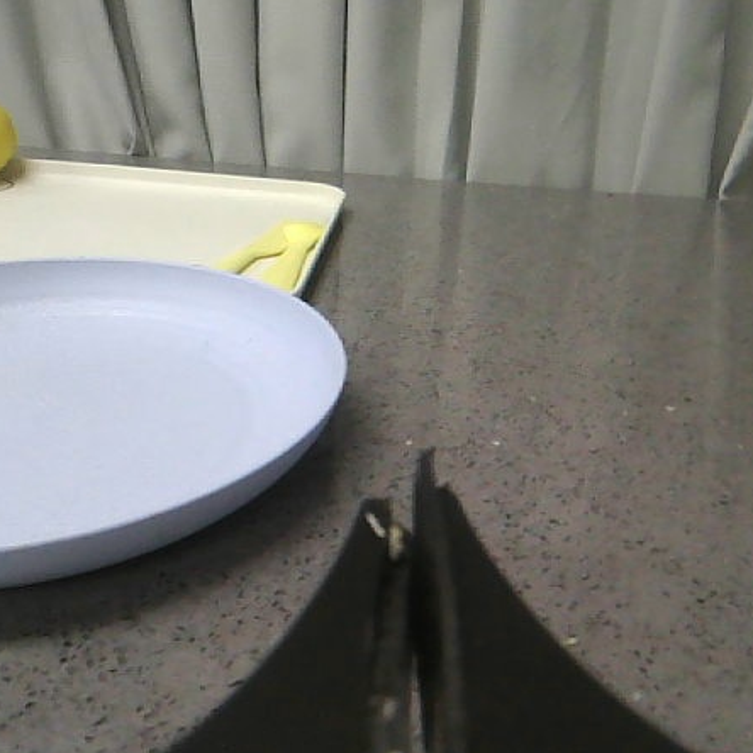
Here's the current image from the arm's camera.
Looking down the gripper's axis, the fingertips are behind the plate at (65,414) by 0.197 metres.
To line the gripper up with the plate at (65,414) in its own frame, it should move 0.133 metres to the left and 0.075 metres down.
